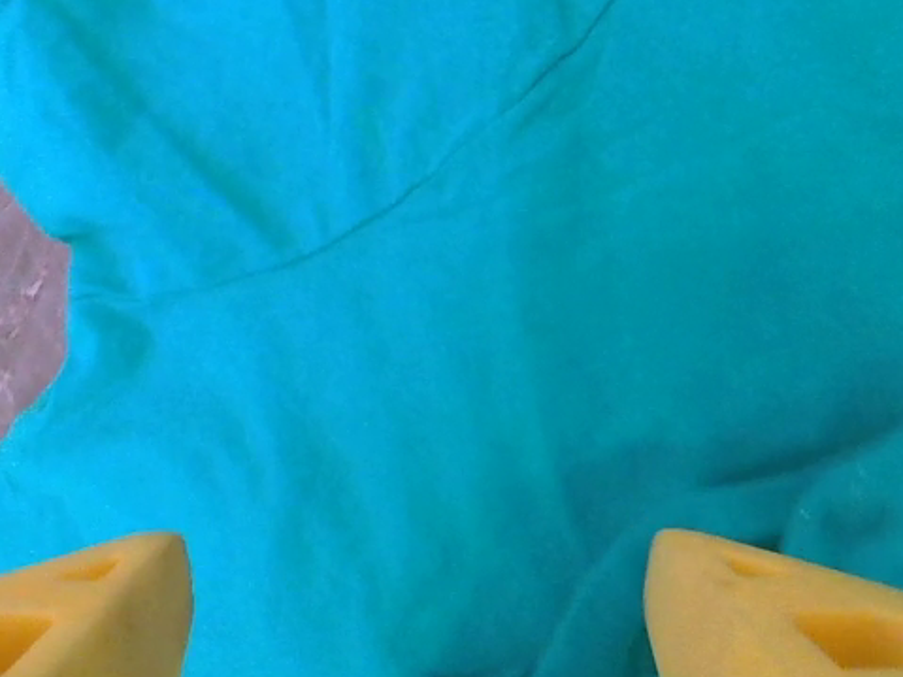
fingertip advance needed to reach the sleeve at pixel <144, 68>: 4.5 in.
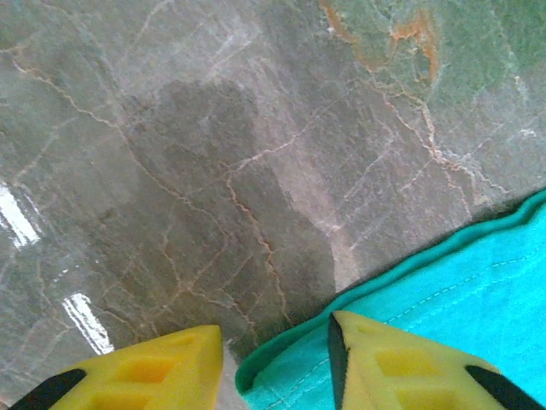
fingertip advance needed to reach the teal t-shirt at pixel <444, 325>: 0.5 in.
